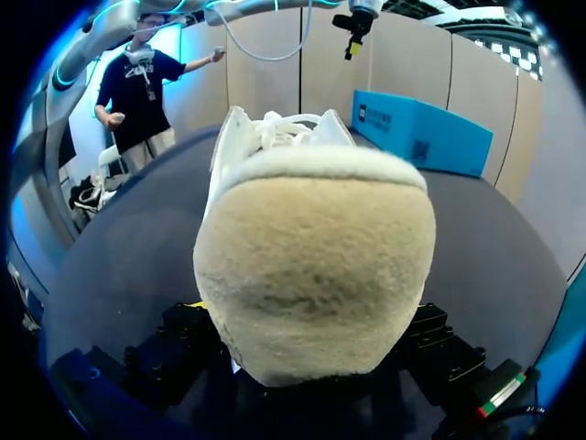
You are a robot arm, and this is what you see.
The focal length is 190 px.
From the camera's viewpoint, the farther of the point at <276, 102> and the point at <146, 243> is the point at <276, 102>.
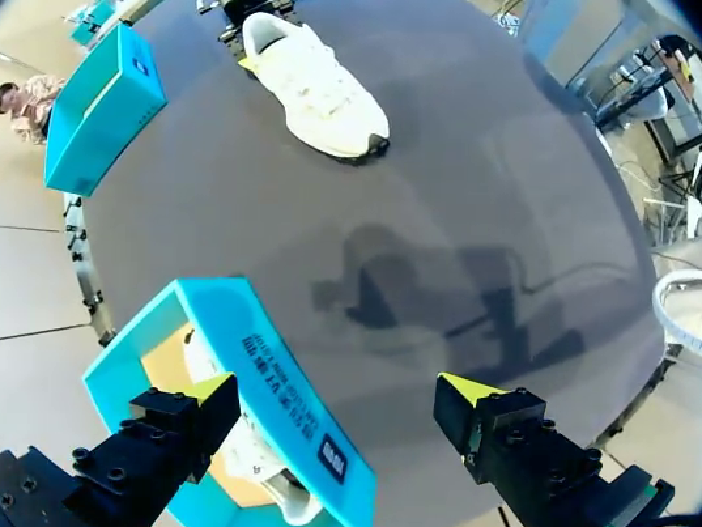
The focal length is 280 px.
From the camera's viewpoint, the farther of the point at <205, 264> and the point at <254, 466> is the point at <205, 264>.
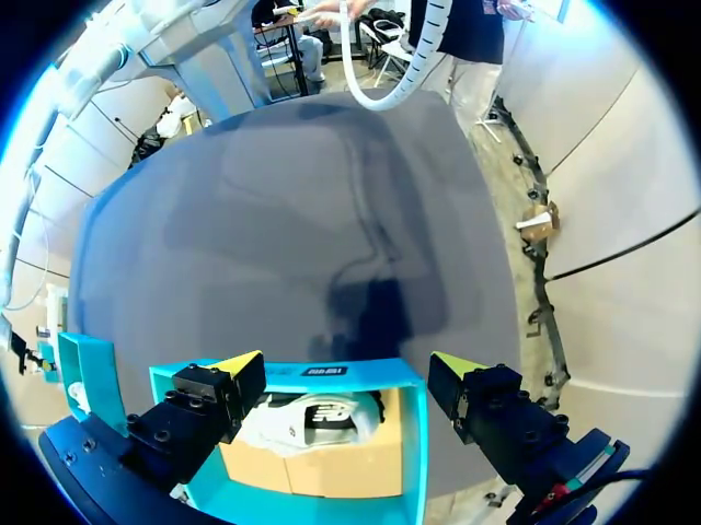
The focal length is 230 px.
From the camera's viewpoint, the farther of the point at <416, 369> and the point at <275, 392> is the point at <416, 369>.
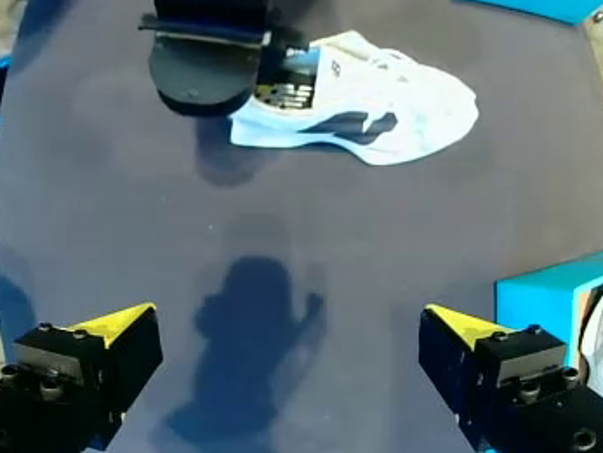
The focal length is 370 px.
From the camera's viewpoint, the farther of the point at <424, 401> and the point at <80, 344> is the point at <424, 401>.
